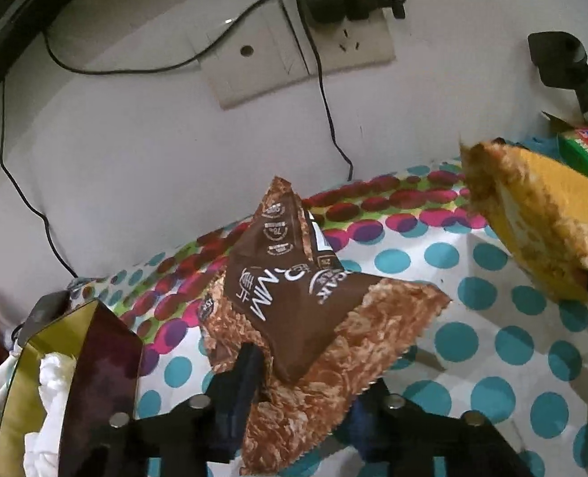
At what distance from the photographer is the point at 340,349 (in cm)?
8.8

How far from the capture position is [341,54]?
204 millimetres

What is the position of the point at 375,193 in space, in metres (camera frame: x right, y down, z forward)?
(0.076, -0.043, 0.249)

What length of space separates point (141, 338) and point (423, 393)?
0.707 feet

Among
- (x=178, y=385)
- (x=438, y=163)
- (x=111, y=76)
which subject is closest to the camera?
(x=178, y=385)

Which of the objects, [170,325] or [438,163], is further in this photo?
[438,163]

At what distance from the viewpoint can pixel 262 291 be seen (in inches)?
4.65

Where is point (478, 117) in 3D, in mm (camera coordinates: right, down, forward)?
(207, -148, 241)

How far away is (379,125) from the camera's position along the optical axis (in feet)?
0.82

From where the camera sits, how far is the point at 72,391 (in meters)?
0.10

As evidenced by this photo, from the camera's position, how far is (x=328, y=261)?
0.15 metres

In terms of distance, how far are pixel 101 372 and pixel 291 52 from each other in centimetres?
28.5

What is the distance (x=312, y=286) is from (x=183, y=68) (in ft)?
0.75

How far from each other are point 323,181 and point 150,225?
0.20 metres

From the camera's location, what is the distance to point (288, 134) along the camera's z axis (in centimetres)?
25.1

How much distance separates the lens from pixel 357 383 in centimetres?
7.9

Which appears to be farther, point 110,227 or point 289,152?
point 110,227

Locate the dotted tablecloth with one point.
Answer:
(525, 370)

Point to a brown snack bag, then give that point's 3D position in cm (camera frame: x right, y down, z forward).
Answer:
[301,307], at (0.3, 2.6, 10.2)
